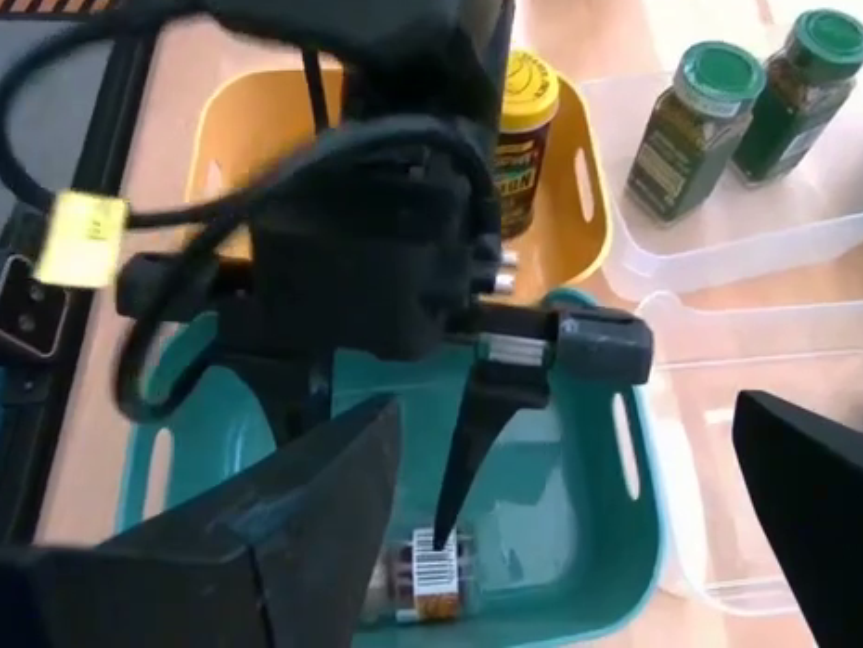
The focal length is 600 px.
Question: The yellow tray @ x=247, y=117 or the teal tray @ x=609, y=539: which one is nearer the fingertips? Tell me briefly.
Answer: Go with the teal tray.

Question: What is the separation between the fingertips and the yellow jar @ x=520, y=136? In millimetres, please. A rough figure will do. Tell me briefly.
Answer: Around 221 millimeters, I'd say.

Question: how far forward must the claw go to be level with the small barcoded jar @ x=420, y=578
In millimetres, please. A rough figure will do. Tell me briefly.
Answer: It's 122 millimeters.

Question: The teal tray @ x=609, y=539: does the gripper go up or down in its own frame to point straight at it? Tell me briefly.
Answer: Shift down.

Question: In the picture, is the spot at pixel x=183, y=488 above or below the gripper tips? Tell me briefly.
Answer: The spot at pixel x=183, y=488 appears below the gripper tips in the picture.

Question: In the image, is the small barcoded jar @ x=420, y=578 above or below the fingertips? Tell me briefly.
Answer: The small barcoded jar @ x=420, y=578 appears below the fingertips in the image.

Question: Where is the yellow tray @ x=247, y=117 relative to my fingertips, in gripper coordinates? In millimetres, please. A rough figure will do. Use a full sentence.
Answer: Move the gripper 162 millimeters to the left, 40 millimeters up and 261 millimeters forward.

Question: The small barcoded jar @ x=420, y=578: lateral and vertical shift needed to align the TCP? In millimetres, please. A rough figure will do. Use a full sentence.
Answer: Move 54 millimeters to the left and 157 millimeters down to align with the small barcoded jar @ x=420, y=578.

